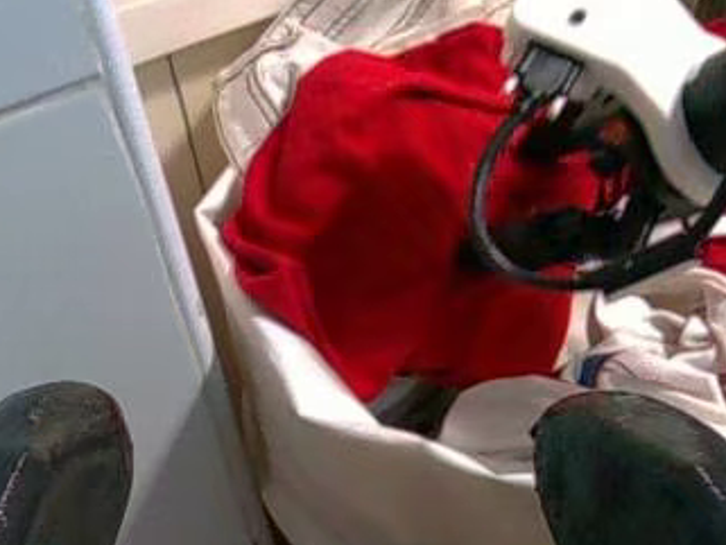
measured depth of the red garment at 378,229: 17.0 inches
distance from the red garment at 378,229 to the surface at 387,157: 1.3 inches
less depth (the surface at 424,322 vs the surface at 317,433): The surface at 317,433
3D distance between the surface at 424,322 and the surface at 412,159: 3.0 inches
lens-to-surface at 26,543 distance: 2.6 inches
the surface at 387,157 camera distance: 17.2 inches
estimated depth of the surface at 335,68: 17.9 inches
the surface at 335,68 ↔ the surface at 424,541 distance: 8.9 inches
